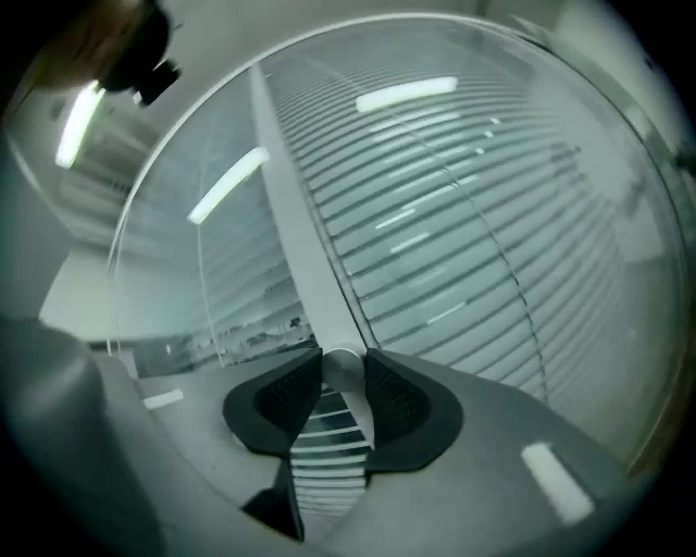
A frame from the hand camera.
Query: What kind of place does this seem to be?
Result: It seems to be an indoor room with bright, elongated lights.
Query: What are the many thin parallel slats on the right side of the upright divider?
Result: They look like horizontal window blinds.
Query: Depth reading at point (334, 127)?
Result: 6.8in.
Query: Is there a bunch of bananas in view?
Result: No, there are no bananas in view.
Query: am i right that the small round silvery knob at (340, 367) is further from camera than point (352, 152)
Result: No.
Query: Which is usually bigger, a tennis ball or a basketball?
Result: A basketball is usually bigger than a tennis ball.
